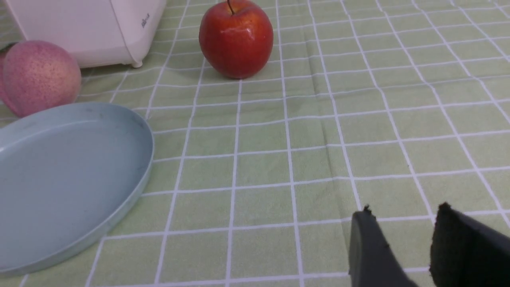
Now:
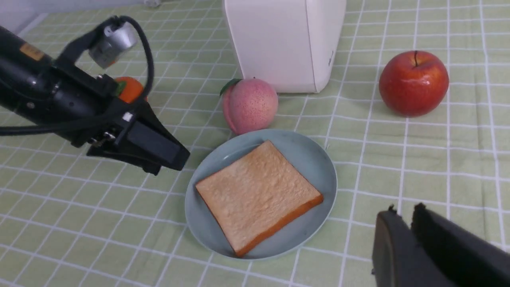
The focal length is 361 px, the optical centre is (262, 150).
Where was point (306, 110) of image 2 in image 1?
[124, 85]
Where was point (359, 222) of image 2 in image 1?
[187, 190]
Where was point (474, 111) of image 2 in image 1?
[307, 63]
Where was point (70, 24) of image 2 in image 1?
out of view
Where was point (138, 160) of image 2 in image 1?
moved
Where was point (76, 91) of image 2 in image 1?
moved
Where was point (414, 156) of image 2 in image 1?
[249, 110]
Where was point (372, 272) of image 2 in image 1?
[201, 244]
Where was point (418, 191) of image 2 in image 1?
[255, 143]
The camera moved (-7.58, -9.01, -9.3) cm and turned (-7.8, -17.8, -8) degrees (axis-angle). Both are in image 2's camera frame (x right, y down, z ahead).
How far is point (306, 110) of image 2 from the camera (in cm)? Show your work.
In image 1: (124, 85)
Lens distortion: small
With the camera's turn undone = (124, 85) rotated by (7.8, 17.8, 8) degrees = (253, 28)
Shift in y = 28 - 110 = -82 px
Pixels from centre = 28 - 150 = -122 px
Depth = (focal length * move down - pixels from centre * move ahead) / shift = (361 * (-9.01) - (-122) * (-9.3)) / (-82) = (-3252.61 - 1134.6) / (-82) = -4387.21 / (-82) = 53.5 cm
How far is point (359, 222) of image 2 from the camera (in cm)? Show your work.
In image 1: (187, 190)
Lens distortion: small
With the camera's turn undone = (187, 190) rotated by (7.8, 17.8, 8) degrees = (299, 137)
Shift in y = 137 - 222 = -85 px
Pixels from centre = 137 - 150 = -13 px
Depth = (focal length * move down - pixels from centre * move ahead) / shift = (361 * (-9.01) - (-13) * (-9.3)) / (-85) = (-3252.61 - 120.9) / (-85) = -3373.51 / (-85) = 39.7 cm
